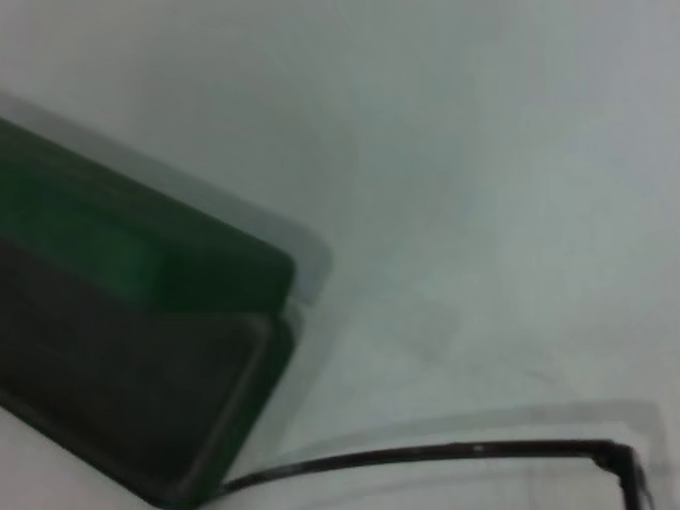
Operator: What distance separates point 602,0 from the camera? Reply in plain English.
Robot: Its depth is about 29.6 cm.
Operator: Please tell me the depth of point 75,315 as seen from the camera. Reply in plain English.
Robot: It's about 32.9 cm away.
Operator: Judge whether point 306,240 lies more than 24 cm away from the camera.
Robot: Yes
Operator: In this picture, how far from the camera is point 343,279? Reply in plain English.
Robot: Close to 30.3 cm.
